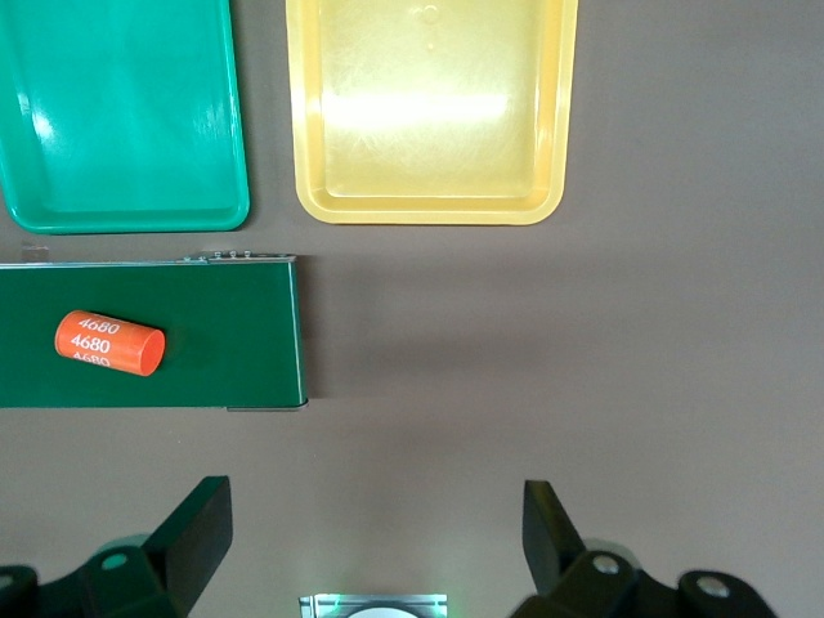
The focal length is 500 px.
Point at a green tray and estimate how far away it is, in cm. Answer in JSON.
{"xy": [227, 316], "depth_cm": 49.2}
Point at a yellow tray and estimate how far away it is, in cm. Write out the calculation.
Position in the image: (430, 108)
Edges: (294, 112), (568, 112)
Size in pixels = 568 − 294 = 274 px
True size ≈ 26.2 cm
Distance from the camera = focal length × true size ÷ size in pixels = 500 × 26.2 ÷ 274 = 47.8 cm
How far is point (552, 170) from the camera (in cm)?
48.8
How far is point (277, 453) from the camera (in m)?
0.605
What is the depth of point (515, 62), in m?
0.481
